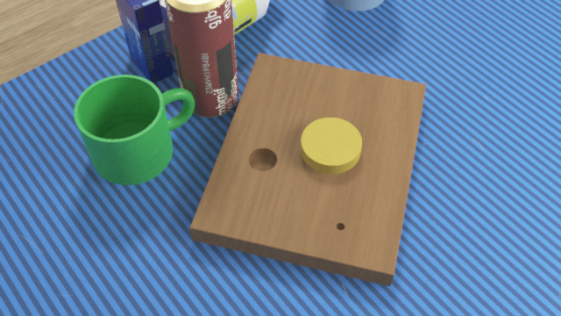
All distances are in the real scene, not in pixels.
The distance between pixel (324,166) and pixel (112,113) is 19.8 centimeters.
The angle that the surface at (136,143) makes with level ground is 90 degrees.
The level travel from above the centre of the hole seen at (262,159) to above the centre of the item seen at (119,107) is 11.9 centimeters.
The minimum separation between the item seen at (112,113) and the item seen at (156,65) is 4.5 centimeters.
